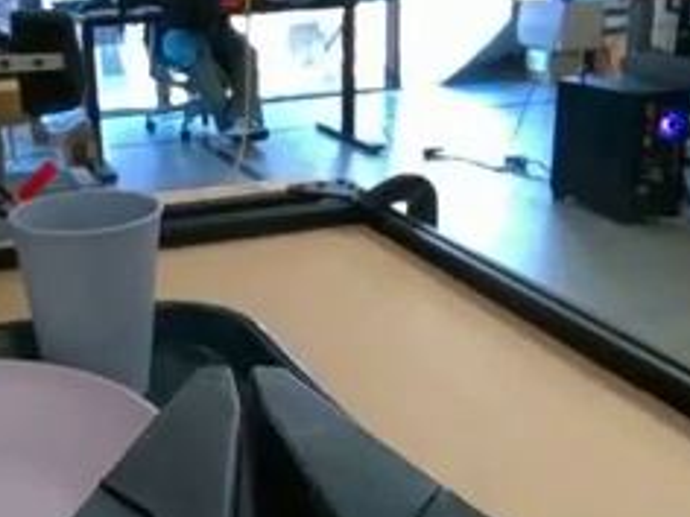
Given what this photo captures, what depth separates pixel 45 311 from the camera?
0.479 meters

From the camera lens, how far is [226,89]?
147.25 inches

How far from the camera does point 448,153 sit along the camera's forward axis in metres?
4.045

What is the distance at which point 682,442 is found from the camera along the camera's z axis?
1.546ft

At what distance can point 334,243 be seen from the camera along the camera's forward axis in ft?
2.480

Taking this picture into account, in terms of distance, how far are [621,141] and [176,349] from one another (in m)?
2.983

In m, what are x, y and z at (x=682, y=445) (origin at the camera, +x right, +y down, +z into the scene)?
(0.151, 0.086, 0.468)

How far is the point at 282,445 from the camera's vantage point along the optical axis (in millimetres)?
86

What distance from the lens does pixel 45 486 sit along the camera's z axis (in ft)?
1.356

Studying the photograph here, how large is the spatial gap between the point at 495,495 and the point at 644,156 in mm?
3028

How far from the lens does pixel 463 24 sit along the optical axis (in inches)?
194.73

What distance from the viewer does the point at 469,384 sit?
20.67 inches

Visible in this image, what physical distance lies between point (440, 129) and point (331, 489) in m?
4.328

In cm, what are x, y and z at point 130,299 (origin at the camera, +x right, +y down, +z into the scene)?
(-11.3, 2.1, 48.5)

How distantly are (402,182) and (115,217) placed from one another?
37.1 centimetres

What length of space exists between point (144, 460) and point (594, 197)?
137.78 inches

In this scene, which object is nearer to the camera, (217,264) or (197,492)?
(197,492)

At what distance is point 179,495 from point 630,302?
9.029 ft

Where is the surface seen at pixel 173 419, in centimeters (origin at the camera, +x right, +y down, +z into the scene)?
(-1.6, 1.5, 8.7)
